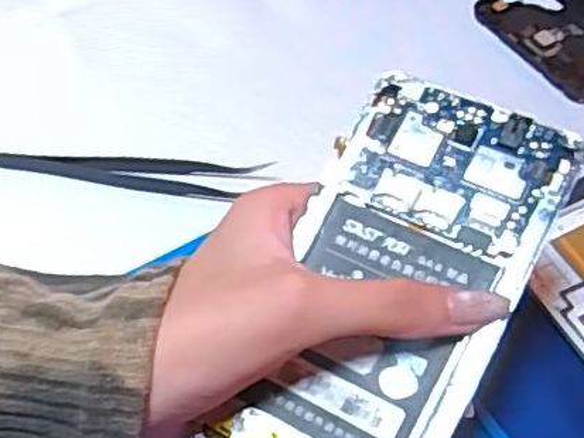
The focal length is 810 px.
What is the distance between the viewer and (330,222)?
0.860 ft

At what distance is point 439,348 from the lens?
9.60 inches

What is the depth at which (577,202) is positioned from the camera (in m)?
0.342

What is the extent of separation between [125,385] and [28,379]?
3.0 cm

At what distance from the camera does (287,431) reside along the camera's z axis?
0.241 meters

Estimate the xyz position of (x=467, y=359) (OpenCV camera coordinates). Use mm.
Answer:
(51, 42, 241)

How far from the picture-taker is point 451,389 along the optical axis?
239 millimetres

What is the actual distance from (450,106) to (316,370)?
0.096m

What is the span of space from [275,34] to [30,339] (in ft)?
0.738

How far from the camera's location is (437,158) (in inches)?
10.34

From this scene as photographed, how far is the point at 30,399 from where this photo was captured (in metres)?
0.230

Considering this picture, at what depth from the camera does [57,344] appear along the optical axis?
22.7 centimetres

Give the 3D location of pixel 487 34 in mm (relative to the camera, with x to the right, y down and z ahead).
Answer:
(93, -88, 402)

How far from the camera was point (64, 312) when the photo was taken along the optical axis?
0.766ft

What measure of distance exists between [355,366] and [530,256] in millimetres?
63

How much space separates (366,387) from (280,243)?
0.051m

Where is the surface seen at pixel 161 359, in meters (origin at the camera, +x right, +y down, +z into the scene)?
(-0.037, 0.040, 0.225)
